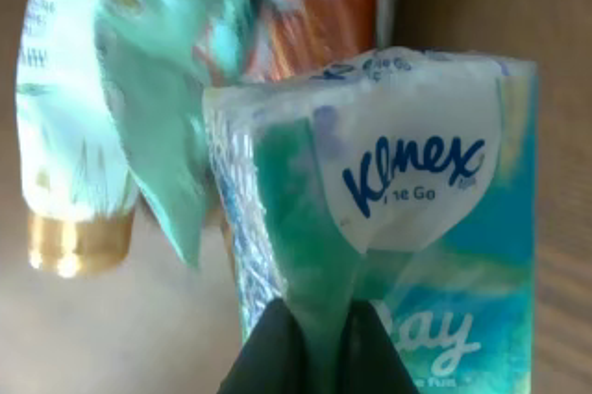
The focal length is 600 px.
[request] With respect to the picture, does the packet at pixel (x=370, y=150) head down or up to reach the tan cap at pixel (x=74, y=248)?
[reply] Down.
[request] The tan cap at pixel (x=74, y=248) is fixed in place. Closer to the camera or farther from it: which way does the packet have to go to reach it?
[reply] Farther.
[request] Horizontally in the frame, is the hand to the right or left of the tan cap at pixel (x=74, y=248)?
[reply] Right.
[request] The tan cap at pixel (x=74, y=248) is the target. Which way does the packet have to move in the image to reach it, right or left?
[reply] Left.
